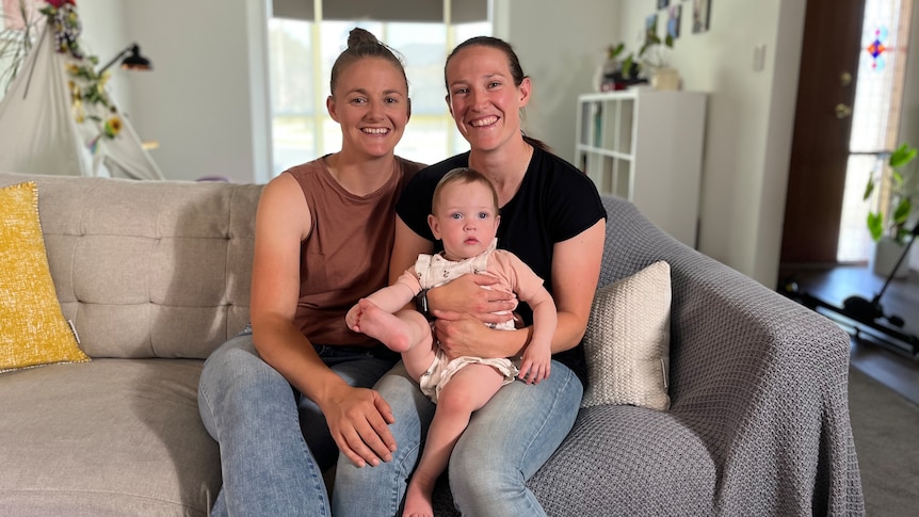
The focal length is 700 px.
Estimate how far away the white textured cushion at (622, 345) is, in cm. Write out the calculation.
Opposite edges: (659, 260), (656, 410)
Real size ≈ 30.0 cm
Size in the image = √((659 - 656)² + (410 - 260)²) = 150 px
Distance from the camera = focal length · real size / size in the image = 700 · 30.0 / 150 = 140.0 cm
